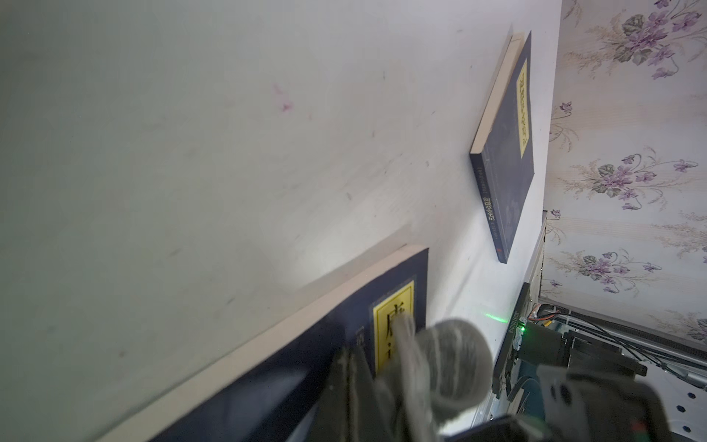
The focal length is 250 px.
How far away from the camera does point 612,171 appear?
1.699 ft

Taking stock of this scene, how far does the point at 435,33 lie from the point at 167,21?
0.12 meters

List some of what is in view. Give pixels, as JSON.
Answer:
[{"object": "cloth", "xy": [451, 364]}]

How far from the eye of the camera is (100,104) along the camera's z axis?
4.9 cm

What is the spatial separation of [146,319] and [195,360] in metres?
0.02

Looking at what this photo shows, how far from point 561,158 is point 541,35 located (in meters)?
0.38

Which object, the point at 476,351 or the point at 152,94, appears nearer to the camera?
the point at 152,94

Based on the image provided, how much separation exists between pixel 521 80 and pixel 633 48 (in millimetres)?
420

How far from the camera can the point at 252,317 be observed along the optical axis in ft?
0.25

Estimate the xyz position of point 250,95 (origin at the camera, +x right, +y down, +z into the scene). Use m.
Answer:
(-0.027, -0.032, 0.068)

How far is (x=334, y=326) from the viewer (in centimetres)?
8.7

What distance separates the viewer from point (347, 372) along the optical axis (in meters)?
0.08

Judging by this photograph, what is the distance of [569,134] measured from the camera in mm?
536

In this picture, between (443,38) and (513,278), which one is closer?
(443,38)

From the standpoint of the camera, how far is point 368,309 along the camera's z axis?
9.9 cm

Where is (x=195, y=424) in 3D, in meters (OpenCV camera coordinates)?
(-0.039, 0.048, 0.062)

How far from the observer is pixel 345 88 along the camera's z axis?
90 mm

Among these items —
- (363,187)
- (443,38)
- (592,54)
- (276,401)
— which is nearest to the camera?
(276,401)
